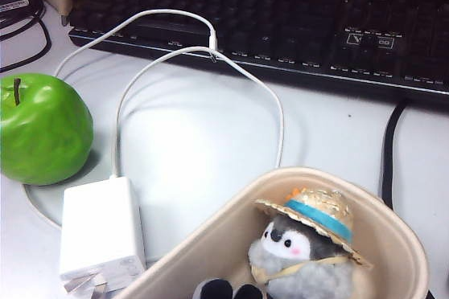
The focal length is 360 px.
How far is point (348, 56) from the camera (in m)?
0.329
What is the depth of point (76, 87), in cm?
37.0
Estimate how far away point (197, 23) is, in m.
0.366
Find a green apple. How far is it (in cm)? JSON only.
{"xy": [45, 118], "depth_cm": 24.7}
